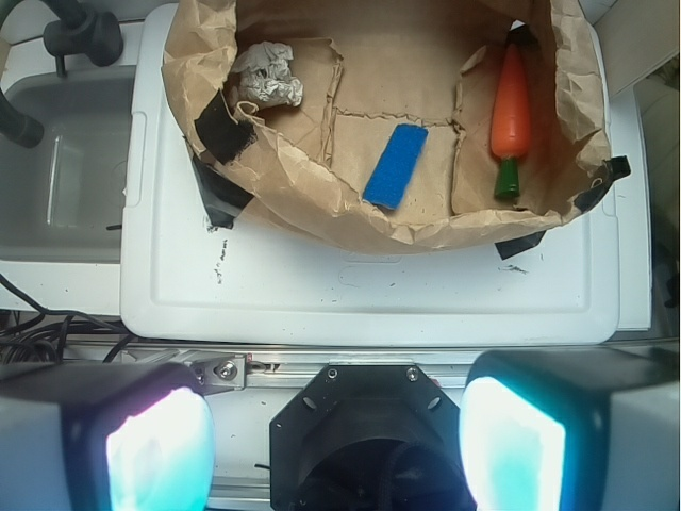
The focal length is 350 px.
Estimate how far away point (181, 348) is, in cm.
28.0
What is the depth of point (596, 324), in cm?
27.5
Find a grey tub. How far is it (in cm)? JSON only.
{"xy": [64, 170], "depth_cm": 32.1}
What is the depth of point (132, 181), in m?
0.284
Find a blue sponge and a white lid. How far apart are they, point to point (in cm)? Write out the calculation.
Blue sponge: at (396, 164), depth ≈ 26.6 cm
White lid: at (374, 289), depth ≈ 27.8 cm
Difference in the image plane ≈ 9.7 cm
Depth difference = 27.8 − 26.6 = 1.2 cm
Distance = √(difference in the image plane² + depth difference²) = √(9.7² + 1.2²) = 9.8 cm
